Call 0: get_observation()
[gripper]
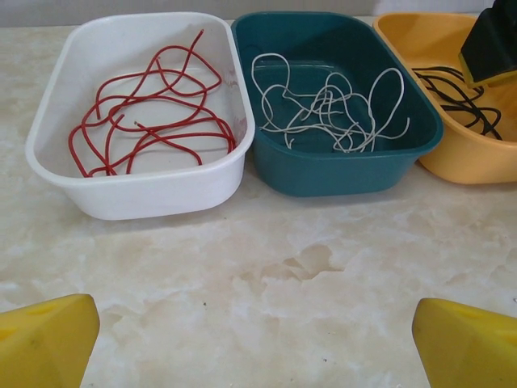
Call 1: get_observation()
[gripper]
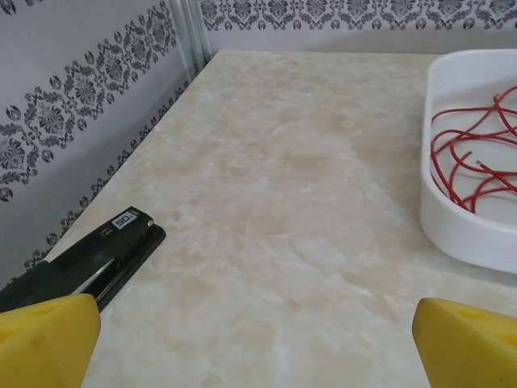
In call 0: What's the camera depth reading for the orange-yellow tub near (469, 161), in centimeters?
It's about 27.0 cm away.
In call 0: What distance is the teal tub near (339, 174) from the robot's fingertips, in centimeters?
I estimate 17.6 cm.
